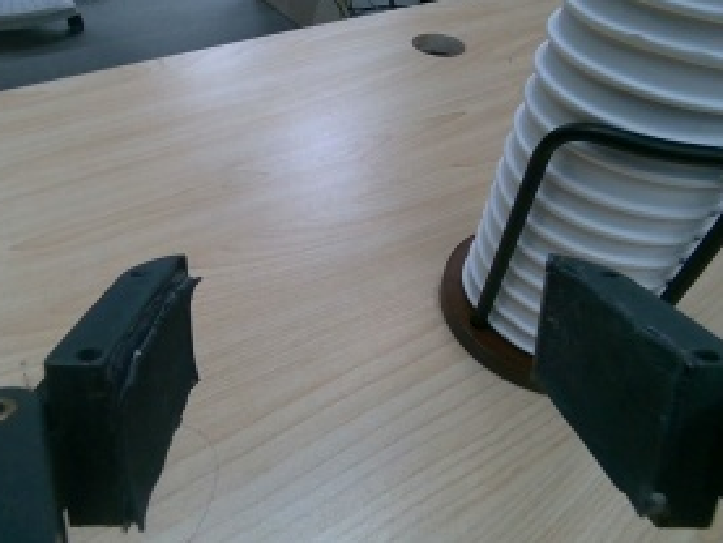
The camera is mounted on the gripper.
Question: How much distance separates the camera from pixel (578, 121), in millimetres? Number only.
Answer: 200

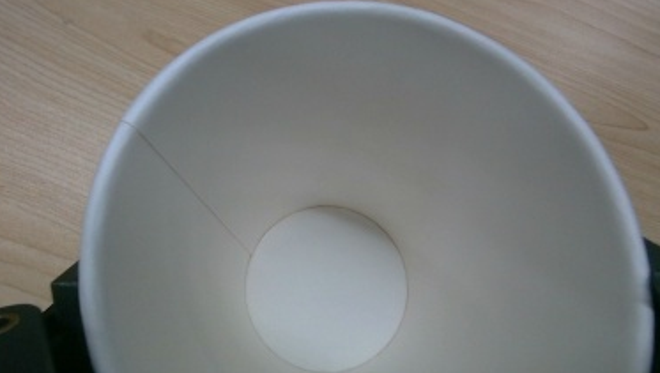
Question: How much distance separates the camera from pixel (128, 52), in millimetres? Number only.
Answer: 173

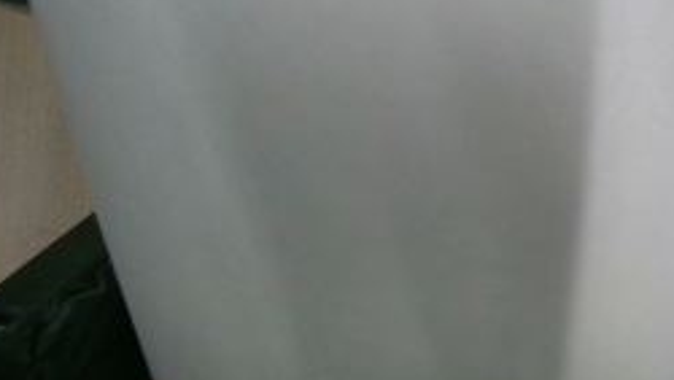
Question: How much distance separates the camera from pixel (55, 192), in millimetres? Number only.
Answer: 168

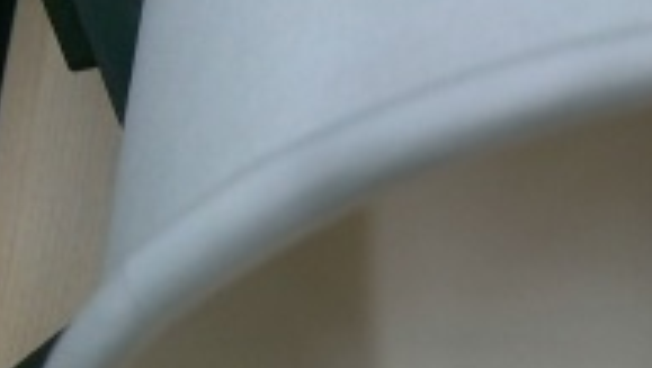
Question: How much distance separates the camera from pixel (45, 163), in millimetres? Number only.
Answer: 208

